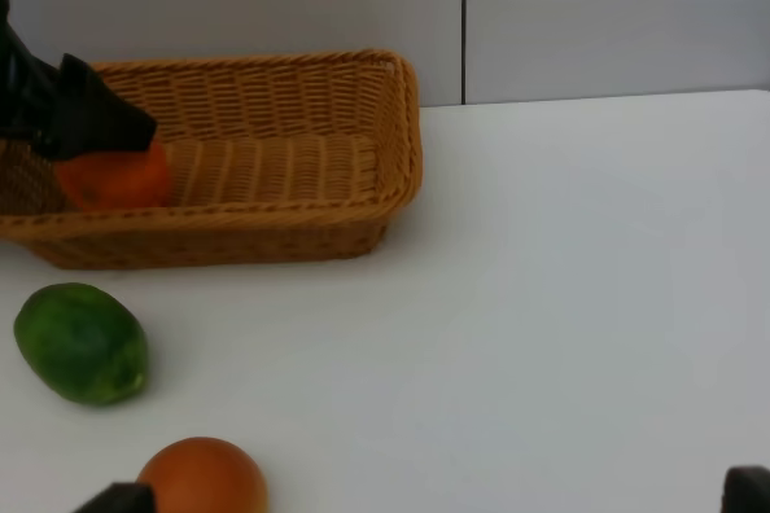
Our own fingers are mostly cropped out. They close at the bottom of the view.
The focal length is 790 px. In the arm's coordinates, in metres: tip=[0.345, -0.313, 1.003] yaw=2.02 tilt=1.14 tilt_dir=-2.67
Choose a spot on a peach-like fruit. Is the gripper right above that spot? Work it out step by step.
Peach-like fruit: at (204, 504)
Going straight down, the gripper lands: below the image
Offset right in the image ≈ -0.107 m
Offset up in the image ≈ 0.131 m
Image right, in the arm's axes = (cos(yaw), sin(yaw)) = (cos(2.02), sin(2.02)) = (-0.434, 0.901)
Image up, in the arm's axes = (-sin(yaw), cos(yaw)) = (-0.901, -0.434)
Move = offset right × image right + offset up × image up = -0.107 × (-0.434, 0.901) + 0.131 × (-0.901, -0.434) = (-0.072, -0.153) m
Goal = tip + move = (0.345, -0.313) + (-0.072, -0.153) = (0.273, -0.466) m
Length of the move = √((-0.072)² + (-0.153)²) = 0.169 m
Lined up (within 0.02 m)? 0.169 ≥ 0.02, so no
